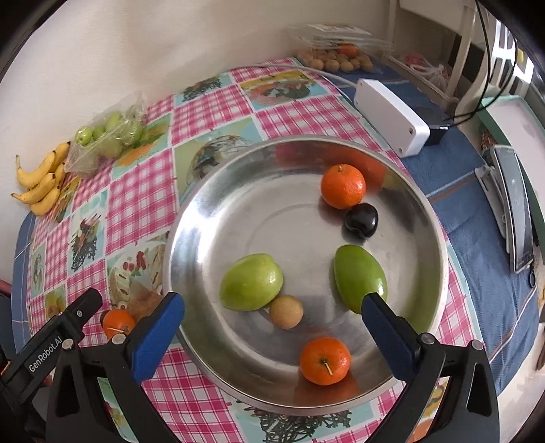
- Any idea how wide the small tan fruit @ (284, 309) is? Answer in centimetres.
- around 2.5 centimetres
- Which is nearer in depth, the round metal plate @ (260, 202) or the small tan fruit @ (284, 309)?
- the small tan fruit
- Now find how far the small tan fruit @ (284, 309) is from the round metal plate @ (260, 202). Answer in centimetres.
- around 10.6 centimetres
